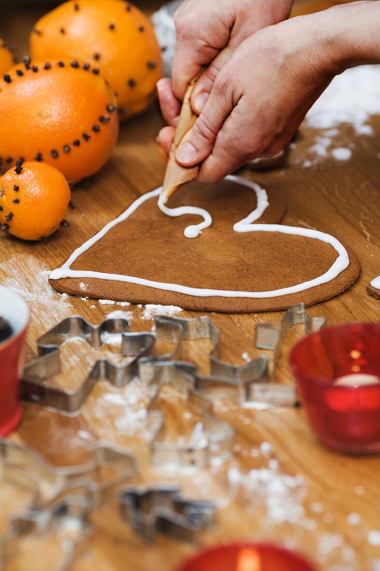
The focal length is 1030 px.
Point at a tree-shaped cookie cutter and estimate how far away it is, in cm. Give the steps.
Position in the image: (100, 367)
Edges: (20, 386), (180, 325)
Apparent span = √((180 − 20)² + (386 − 325)²) = 171 px
Physical span ≈ 11.3 cm
Distance from the camera = focal length × physical span ÷ apparent span = 1030 × 11.3 ÷ 171 = 68.1 cm
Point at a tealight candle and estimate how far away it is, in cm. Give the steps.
Position in the image: (356, 380)
Edges: (334, 381), (379, 378)
Apparent span = √((379 − 334)² + (381 − 378)²) = 45 px
Physical span ≈ 2.8 cm
Distance from the camera = focal length × physical span ÷ apparent span = 1030 × 2.8 ÷ 45 = 64.1 cm
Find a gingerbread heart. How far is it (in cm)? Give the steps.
Position in the image: (211, 256)
Edges: (51, 274), (355, 256)
Apparent span = √((355 − 51)² + (274 − 256)²) = 305 px
Physical span ≈ 23.0 cm
Distance from the camera = focal length × physical span ÷ apparent span = 1030 × 23.0 ÷ 305 = 77.7 cm
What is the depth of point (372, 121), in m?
0.995
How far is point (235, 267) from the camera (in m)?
0.771
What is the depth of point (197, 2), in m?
0.852
